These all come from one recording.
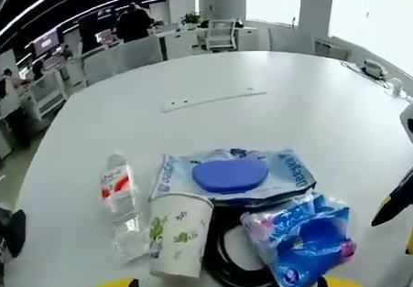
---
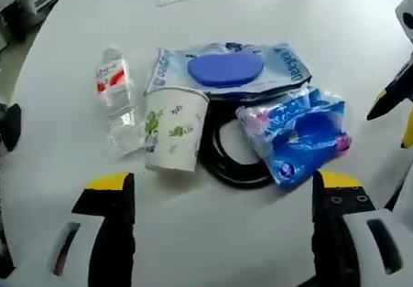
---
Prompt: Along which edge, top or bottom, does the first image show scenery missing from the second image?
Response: top

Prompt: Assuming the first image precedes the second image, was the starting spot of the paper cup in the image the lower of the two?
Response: yes

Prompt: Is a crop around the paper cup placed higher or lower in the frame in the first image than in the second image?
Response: lower

